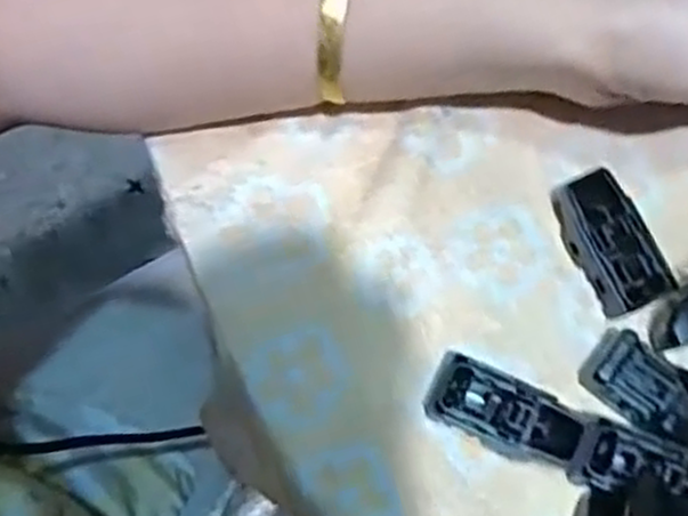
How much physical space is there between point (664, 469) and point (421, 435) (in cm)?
7.8

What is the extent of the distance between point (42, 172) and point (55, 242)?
92 mm

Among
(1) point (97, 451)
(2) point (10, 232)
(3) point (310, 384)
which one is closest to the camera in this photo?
(3) point (310, 384)

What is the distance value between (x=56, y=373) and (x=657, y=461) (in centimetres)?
38.1

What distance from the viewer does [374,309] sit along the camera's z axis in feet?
1.01

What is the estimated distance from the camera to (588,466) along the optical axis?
285 millimetres

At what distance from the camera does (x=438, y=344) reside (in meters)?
0.31

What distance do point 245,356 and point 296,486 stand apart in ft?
0.15

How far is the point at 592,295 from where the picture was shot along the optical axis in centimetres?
31.7

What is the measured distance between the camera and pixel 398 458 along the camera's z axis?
0.978ft

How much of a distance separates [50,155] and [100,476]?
2.404 ft

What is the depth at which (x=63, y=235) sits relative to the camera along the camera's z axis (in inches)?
46.62

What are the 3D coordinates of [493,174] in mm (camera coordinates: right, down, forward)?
(54, -30, 327)

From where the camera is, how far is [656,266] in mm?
304

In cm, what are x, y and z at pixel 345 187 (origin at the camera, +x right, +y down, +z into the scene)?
(0.0, -2.5, 32.3)

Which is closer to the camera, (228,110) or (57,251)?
(228,110)

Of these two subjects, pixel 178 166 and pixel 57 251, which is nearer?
pixel 178 166

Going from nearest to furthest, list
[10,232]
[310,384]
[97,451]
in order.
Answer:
[310,384], [97,451], [10,232]

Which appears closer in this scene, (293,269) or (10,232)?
(293,269)

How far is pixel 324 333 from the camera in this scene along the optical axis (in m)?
0.30

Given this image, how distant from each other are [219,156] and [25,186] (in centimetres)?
91.7

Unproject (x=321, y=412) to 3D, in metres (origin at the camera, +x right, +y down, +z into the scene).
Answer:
(-0.008, 0.052, 0.306)

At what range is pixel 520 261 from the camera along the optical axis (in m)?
0.32
